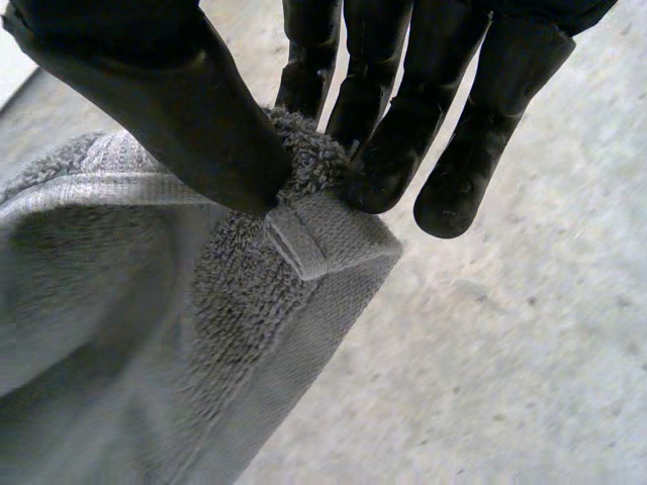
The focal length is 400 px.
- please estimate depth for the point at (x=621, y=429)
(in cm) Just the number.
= 45.7
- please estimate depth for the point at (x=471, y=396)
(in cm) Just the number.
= 49.2
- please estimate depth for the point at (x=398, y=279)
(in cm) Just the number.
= 54.2
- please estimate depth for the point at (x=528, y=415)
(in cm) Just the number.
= 47.6
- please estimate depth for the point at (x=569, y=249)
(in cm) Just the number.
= 51.4
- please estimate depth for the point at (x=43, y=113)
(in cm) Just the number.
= 71.9
